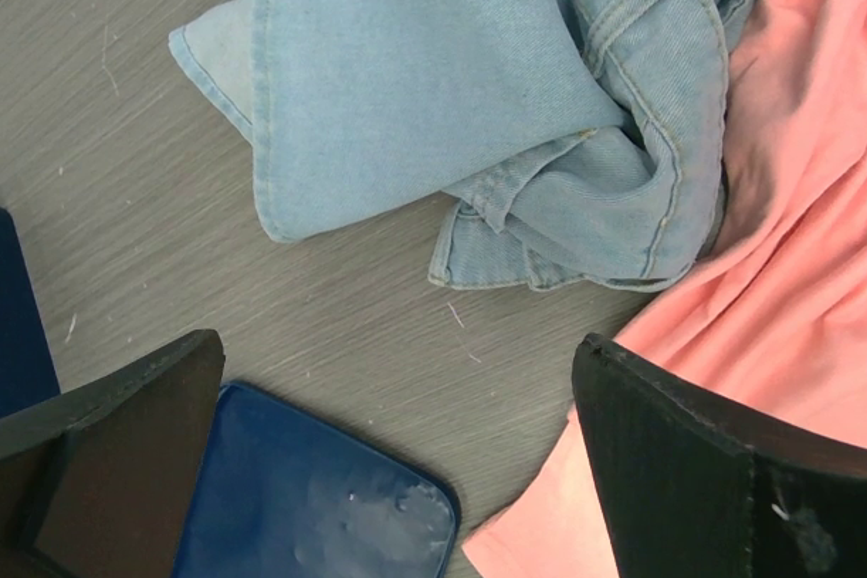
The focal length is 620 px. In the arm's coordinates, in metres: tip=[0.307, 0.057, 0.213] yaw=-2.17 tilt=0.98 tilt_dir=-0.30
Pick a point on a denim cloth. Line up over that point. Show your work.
Denim cloth: at (484, 61)
Going straight down, the gripper lands at: (546, 319)
Offset right in the image: about -0.005 m
Offset up in the image: about 0.109 m
Image right, in the arm's axes = (cos(yaw), sin(yaw)) = (cos(-2.17), sin(-2.17)) = (-0.564, -0.826)
Image up, in the arm's axes = (-sin(yaw), cos(yaw)) = (0.826, -0.564)
Move = offset right * image right + offset up * image up = -0.005 * (-0.564, -0.826) + 0.109 * (0.826, -0.564) = (0.093, -0.057) m
Goal = tip + move = (0.307, 0.057) + (0.093, -0.057) = (0.400, 0.000) m
Length of the move = sqrt(0.093^2 + (-0.057)^2) = 0.109 m
Lined up before the move (within 0.02 m)? 0.109 >= 0.02, so no
